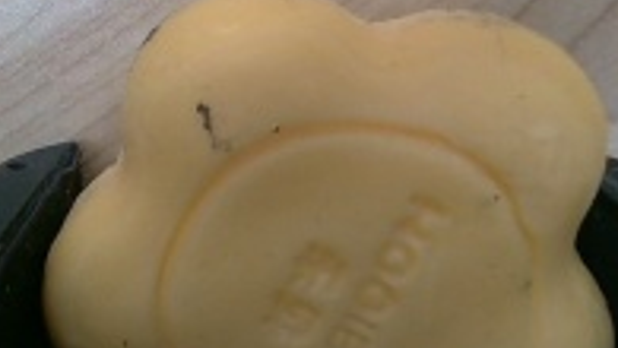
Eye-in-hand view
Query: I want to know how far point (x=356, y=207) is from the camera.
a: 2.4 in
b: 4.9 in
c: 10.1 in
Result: a
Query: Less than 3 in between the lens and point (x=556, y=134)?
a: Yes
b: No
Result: a
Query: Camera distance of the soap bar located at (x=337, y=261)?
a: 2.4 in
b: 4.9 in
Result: a
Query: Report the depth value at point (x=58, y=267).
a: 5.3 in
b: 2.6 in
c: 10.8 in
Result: b
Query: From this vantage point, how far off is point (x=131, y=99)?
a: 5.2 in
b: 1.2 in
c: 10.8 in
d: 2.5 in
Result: d
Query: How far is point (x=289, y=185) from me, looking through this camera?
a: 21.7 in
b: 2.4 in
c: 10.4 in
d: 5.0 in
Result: b
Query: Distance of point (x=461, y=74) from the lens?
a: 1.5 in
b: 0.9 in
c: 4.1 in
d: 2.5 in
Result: d
